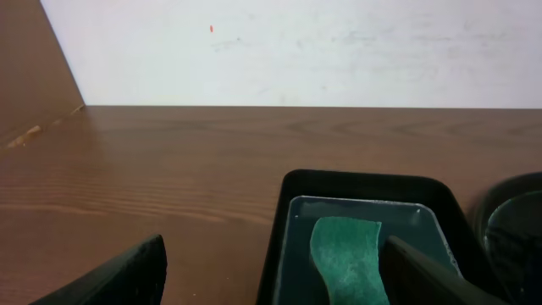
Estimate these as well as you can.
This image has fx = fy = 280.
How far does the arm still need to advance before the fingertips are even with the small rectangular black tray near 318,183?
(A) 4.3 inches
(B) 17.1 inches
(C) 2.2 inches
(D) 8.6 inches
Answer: D
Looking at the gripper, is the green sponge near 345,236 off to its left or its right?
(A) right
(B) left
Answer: A
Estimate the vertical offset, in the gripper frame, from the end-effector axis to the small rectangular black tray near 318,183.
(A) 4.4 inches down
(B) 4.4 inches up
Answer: A
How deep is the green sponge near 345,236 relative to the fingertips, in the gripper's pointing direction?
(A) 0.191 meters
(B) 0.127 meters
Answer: B
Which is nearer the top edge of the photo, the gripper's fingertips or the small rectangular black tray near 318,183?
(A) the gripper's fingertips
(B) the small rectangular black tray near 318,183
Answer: B
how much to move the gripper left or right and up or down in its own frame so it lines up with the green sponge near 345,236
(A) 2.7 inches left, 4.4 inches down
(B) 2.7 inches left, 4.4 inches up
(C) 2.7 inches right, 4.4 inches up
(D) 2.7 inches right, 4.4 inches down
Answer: D
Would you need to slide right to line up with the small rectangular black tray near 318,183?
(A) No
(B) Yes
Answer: B
